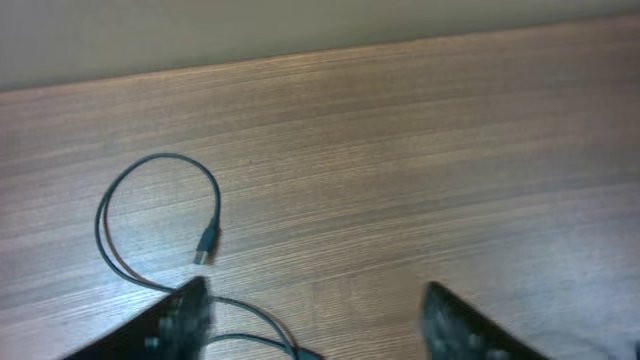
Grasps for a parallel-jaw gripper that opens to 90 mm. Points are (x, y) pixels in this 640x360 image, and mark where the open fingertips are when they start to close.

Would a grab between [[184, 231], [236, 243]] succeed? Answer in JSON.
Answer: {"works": true}

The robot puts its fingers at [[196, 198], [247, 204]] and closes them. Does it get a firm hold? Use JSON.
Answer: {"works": false, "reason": "misses"}

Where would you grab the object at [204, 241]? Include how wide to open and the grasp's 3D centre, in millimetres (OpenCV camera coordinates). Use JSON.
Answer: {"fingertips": [[191, 238], [224, 248]], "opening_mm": 36, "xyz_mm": [-116, 64, 333]}

